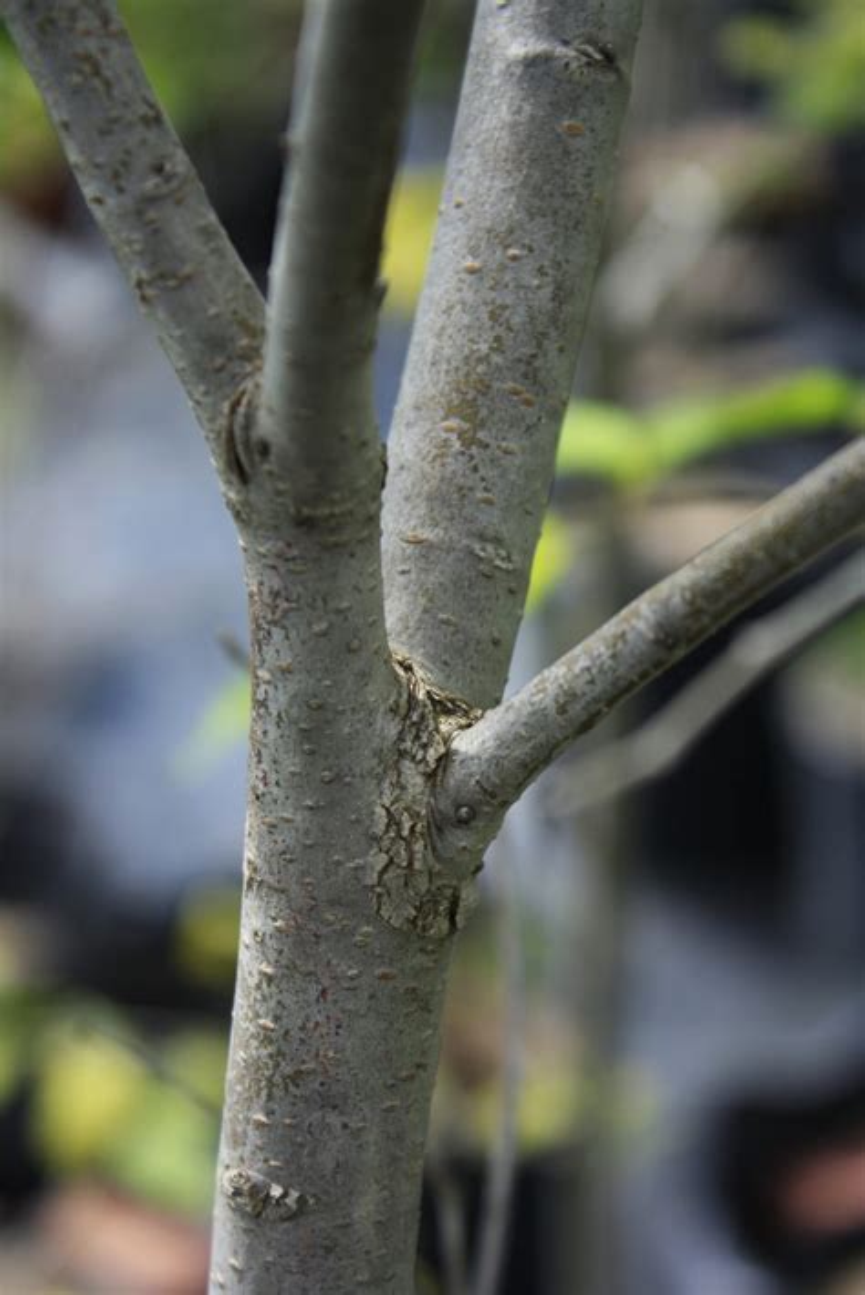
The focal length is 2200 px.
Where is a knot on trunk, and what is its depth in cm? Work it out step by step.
Location: (407, 814)
Endpoints: (415, 664), (418, 934)
Apparent size = √((418 − 415)² + (934 − 664)²) = 270 px
Actual size ≈ 5.2 cm
Depth = focal length × actual size ÷ apparent size = 2200 × 5.2 ÷ 270 = 42.4 cm
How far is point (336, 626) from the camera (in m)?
0.410
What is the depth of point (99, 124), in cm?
39.5
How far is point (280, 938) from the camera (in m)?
0.427
